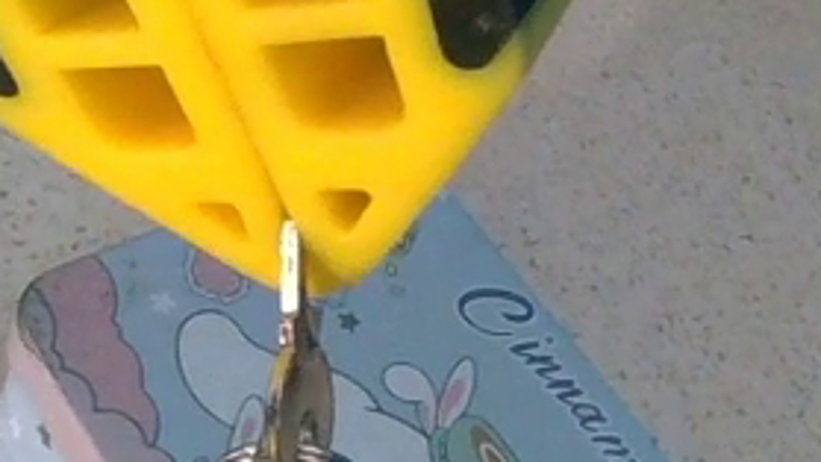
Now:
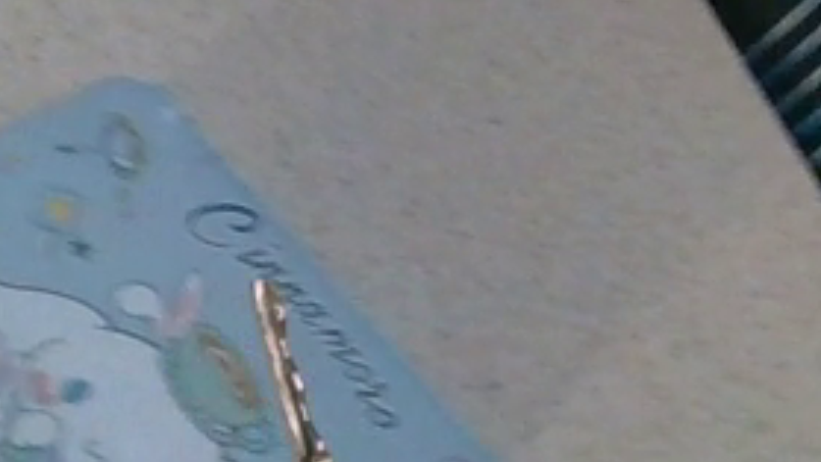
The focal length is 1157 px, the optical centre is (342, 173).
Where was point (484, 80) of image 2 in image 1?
[737, 195]
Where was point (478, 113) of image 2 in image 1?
[732, 228]
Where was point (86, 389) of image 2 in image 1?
out of view
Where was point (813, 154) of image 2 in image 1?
out of view
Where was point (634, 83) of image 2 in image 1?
out of view
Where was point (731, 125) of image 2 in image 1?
out of view
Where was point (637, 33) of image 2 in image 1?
out of view
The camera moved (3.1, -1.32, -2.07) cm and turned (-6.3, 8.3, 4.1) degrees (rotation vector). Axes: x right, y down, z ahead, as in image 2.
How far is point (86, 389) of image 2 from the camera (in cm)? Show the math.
Same point in image 1: out of view, so can't triangulate
Depth by eye ~ 28.0 cm
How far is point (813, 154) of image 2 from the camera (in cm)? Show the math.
Same point in image 1: out of view, so can't triangulate
Depth by eye ~ 65.2 cm
